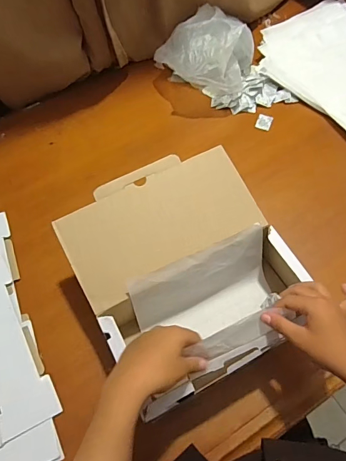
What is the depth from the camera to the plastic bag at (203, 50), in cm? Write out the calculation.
Edge pixels: (174, 28), (249, 72)
True size across the line of sight ≈ 18.2 cm
Size in pixels = sqrt((249 - 174)^2 + (72 - 28)^2) = 87 px
Focal length ≈ 380 px
Distance = focal length * true size / size in pixels = 380 * 18.2 / 87 = 79.5 cm
